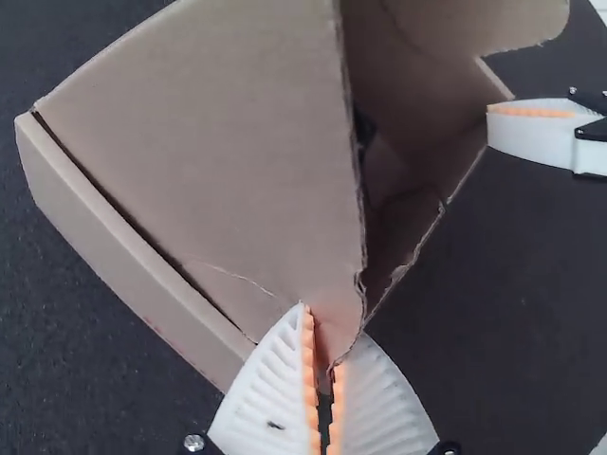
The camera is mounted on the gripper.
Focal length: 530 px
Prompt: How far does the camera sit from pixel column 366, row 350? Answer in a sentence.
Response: Measured from the camera, pixel column 366, row 350 is 13 centimetres away.

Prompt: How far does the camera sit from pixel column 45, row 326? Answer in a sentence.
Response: Measured from the camera, pixel column 45, row 326 is 19 centimetres away.

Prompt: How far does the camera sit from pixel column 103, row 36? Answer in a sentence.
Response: Measured from the camera, pixel column 103, row 36 is 24 centimetres away.

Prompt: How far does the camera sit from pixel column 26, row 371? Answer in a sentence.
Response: Measured from the camera, pixel column 26, row 371 is 18 centimetres away.

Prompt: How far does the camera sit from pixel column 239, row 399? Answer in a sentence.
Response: Measured from the camera, pixel column 239, row 399 is 11 centimetres away.

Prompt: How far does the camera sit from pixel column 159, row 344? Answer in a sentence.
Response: Measured from the camera, pixel column 159, row 344 is 21 centimetres away.

